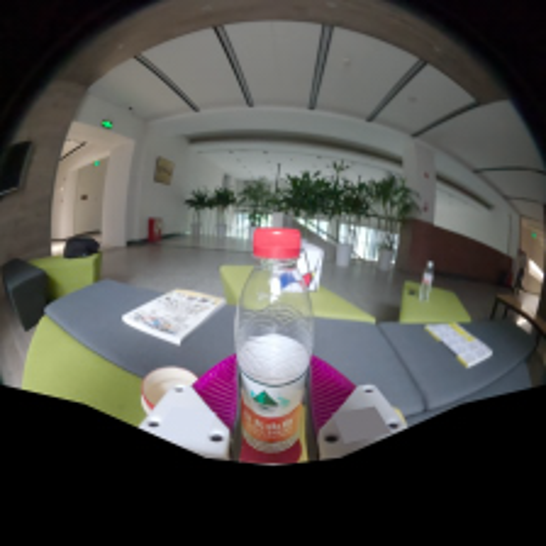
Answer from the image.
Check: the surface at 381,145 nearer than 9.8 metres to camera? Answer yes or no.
yes
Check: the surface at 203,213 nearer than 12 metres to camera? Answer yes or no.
yes
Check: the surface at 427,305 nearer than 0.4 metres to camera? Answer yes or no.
no
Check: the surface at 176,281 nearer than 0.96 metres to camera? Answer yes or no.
no
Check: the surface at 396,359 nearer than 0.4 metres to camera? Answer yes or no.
no
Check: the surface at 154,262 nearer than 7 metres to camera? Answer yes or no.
yes
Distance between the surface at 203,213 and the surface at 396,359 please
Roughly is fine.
Roughly 7.2 metres in a straight line.
